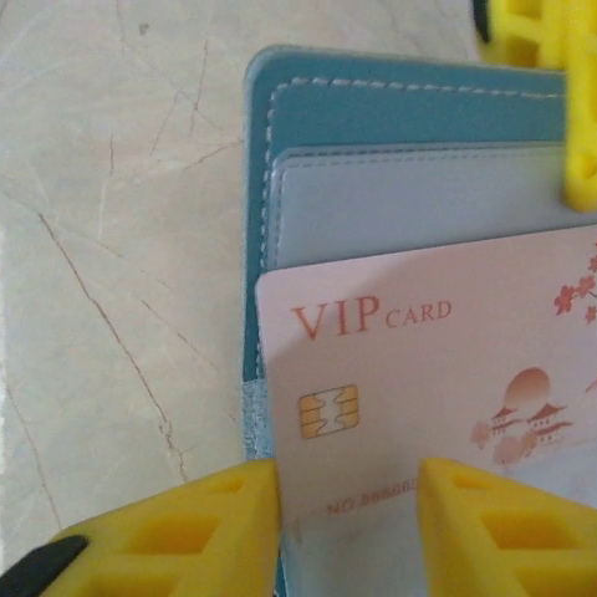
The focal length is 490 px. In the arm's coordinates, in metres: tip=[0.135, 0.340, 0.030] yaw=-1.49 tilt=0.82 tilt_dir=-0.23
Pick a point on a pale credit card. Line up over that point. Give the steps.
Pale credit card: pixel (447, 361)
Where the gripper would land: (343, 483)
Error right in the image ~ 0.019 m
Error up in the image ~ 0.023 m
Image right, in the arm's axes = (cos(yaw), sin(yaw)) = (cos(-1.49), sin(-1.49)) = (0.081, -0.997)
Image up, in the arm's axes = (-sin(yaw), cos(yaw)) = (0.997, 0.081)
Move = error right * image right + error up * image up = 0.019 * (0.081, -0.997) + 0.023 * (0.997, 0.081) = (0.024, -0.017) m
Target = tip + move = (0.135, 0.340) + (0.024, -0.017) = (0.159, 0.323) m
Distance to move = sqrt(0.024**2 + (-0.017)**2) = 0.029 m
Lined up already (within 0.02 m)? 0.029 >= 0.02, so no
